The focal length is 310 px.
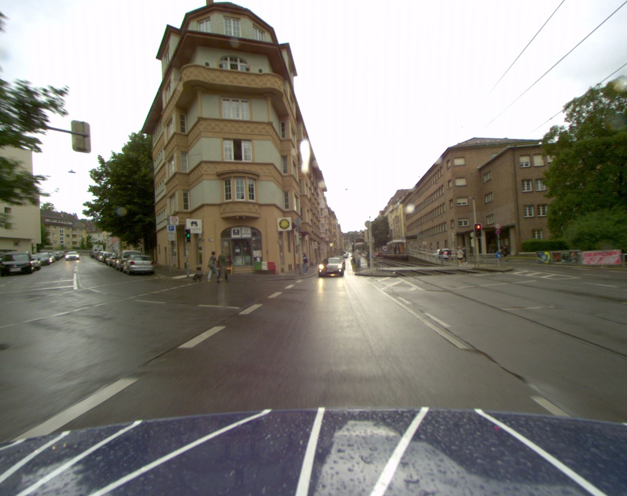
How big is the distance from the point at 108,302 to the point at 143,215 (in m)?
27.9

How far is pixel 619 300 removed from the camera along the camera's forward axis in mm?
8069

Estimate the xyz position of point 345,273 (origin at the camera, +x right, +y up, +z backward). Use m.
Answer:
(2.57, -2.03, -24.13)

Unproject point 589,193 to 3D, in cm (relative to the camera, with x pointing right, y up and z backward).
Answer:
(2260, 444, -2443)

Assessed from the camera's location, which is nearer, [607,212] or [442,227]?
[607,212]

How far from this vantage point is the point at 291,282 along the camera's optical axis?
1747 cm

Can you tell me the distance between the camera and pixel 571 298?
345 inches

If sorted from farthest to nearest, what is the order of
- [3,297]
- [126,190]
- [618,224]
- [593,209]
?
[126,190] → [593,209] → [618,224] → [3,297]

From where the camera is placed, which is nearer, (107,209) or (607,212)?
(607,212)

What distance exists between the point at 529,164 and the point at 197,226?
137 ft

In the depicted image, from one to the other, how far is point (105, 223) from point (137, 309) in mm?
33879

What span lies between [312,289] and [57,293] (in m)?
11.3

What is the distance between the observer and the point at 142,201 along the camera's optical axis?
36.8 meters

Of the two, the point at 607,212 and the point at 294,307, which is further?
the point at 607,212

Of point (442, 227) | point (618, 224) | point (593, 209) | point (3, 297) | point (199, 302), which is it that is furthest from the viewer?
point (442, 227)

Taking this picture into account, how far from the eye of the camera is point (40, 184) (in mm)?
5709

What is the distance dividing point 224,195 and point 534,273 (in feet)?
66.3

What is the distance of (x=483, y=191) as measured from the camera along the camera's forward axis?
160 ft

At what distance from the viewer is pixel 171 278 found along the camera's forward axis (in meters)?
19.3

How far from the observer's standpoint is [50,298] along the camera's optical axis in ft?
40.6

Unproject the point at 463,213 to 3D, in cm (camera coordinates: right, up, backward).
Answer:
(2445, 553, -4901)

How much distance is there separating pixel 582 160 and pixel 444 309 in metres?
28.7

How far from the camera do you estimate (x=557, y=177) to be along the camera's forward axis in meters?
26.5
